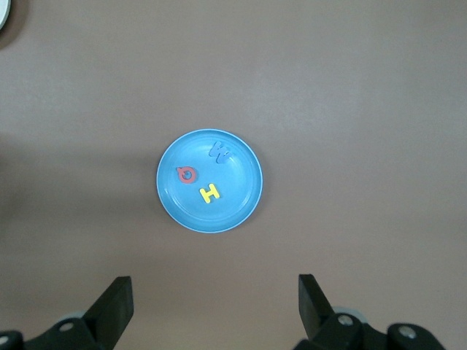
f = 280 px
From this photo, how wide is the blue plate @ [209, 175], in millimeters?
Close to 198 millimeters.

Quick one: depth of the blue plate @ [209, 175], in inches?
That's 21.4 inches.

